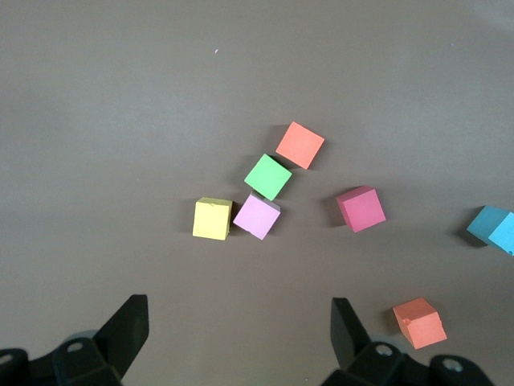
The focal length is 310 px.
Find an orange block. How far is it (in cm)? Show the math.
Pixel: (300, 144)
Edge pixels: (284, 136), (315, 154)
Span in pixels = √((315 − 284)² + (154 − 136)²) = 36 px
Actual span ≈ 6.0 cm
Depth = focal length × actual span / span in pixels = 310 × 6.0 / 36 = 51.7 cm
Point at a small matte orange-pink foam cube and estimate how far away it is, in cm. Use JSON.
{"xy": [418, 319], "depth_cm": 57.6}
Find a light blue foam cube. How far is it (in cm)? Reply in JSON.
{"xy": [493, 224], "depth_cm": 54.6}
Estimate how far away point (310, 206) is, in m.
0.606
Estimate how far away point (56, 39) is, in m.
0.566
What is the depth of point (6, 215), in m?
0.619
